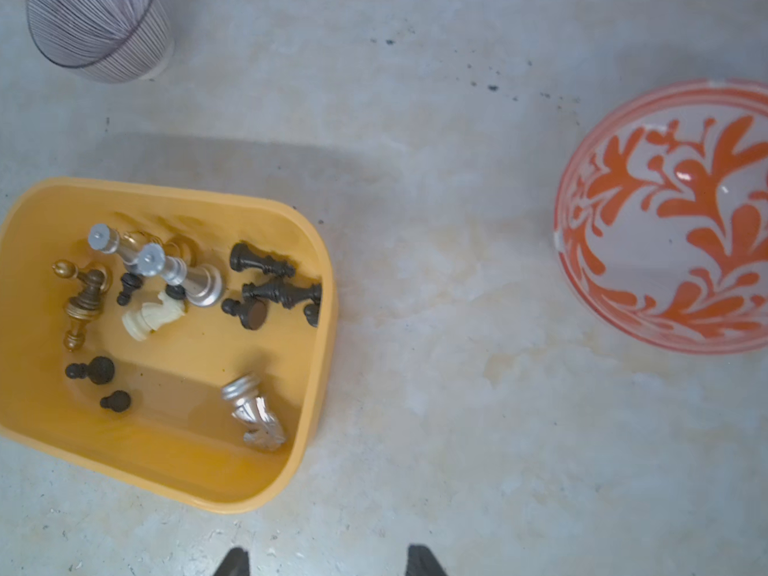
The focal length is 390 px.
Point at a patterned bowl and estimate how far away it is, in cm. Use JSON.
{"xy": [712, 216], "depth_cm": 20.3}
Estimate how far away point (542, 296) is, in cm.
23.7
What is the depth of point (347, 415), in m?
0.262
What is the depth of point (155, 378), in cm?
29.9
